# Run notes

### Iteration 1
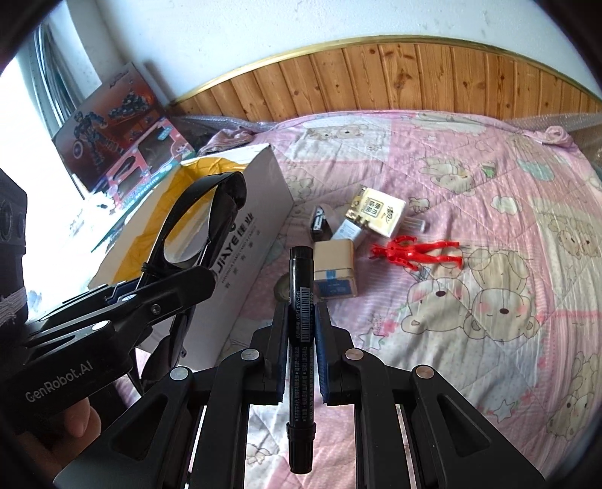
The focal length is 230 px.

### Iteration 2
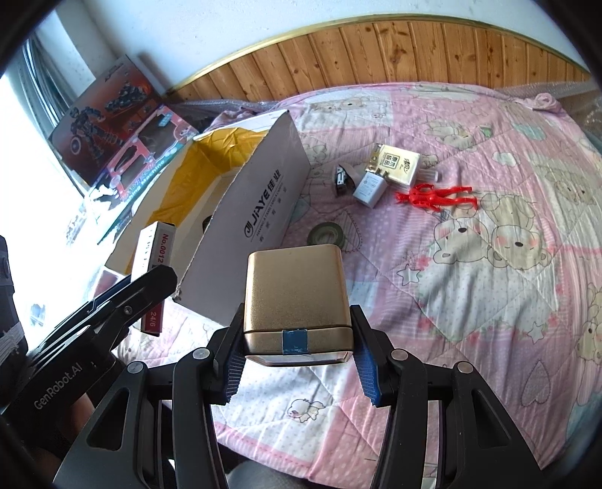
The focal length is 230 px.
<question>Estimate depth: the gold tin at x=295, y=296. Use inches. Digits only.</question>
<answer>3.9</answer>
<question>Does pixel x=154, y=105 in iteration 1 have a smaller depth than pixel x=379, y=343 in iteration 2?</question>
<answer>No</answer>
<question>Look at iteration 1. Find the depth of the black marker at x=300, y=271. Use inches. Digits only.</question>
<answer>5.0</answer>
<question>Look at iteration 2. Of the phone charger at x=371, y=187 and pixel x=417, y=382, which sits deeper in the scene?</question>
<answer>phone charger at x=371, y=187</answer>
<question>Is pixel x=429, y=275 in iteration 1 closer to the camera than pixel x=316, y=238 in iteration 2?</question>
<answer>Yes</answer>
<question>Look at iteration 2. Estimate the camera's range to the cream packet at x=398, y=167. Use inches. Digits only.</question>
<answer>11.5</answer>
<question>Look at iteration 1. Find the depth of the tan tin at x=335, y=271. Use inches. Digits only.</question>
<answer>9.4</answer>
